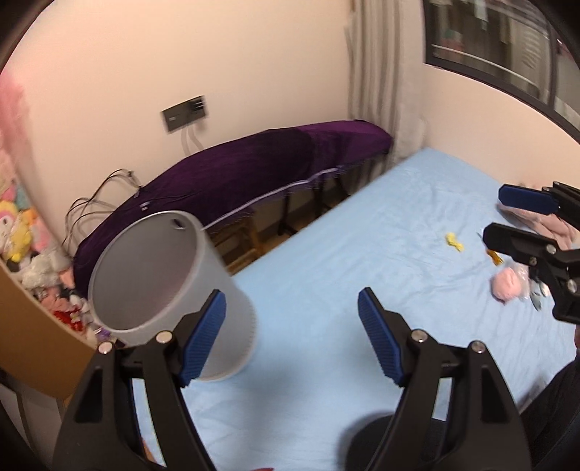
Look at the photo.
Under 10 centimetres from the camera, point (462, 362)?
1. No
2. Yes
2
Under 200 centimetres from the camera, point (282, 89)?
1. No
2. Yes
2
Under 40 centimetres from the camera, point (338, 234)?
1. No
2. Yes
1
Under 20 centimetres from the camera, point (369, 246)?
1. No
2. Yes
1
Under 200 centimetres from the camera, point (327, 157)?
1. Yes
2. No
1
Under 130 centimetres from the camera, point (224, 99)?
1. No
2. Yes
2
